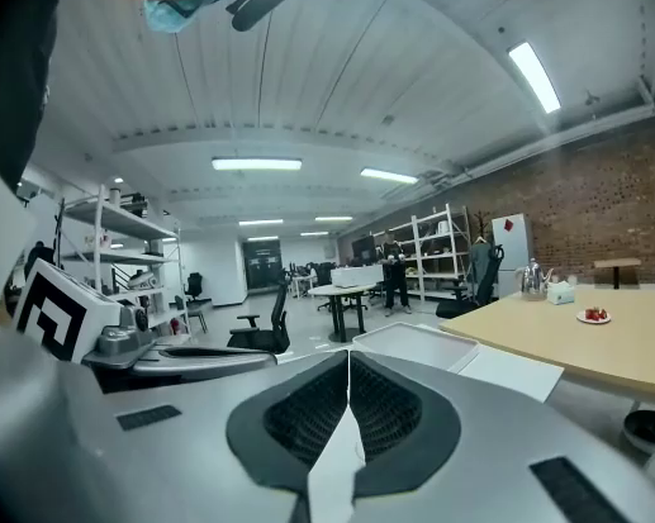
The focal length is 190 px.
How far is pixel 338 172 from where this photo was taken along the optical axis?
357.8 centimetres

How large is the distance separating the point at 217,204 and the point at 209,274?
284.2cm

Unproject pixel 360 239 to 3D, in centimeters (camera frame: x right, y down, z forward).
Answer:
(88.8, -58.9, 510.3)

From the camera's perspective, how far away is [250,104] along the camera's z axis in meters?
1.66

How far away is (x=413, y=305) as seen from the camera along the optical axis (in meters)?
3.69

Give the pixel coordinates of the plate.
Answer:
(592, 317)

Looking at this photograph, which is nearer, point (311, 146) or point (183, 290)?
point (311, 146)

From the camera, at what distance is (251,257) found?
622.9 cm

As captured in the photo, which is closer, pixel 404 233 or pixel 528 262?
pixel 528 262

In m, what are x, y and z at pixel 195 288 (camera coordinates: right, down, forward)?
(-4.311, 0.862, 5.679)

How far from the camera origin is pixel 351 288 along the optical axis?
2495mm

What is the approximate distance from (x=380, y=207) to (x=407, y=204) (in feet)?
3.09

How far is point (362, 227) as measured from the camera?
20.467 feet

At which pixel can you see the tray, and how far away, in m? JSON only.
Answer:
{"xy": [414, 343], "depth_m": 0.605}

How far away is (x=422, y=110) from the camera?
1820 millimetres

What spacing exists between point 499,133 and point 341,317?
3.79 m

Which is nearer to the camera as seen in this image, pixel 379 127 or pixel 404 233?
pixel 379 127

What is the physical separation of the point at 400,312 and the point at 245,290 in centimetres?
534.9

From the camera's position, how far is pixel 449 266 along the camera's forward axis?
12.161 ft
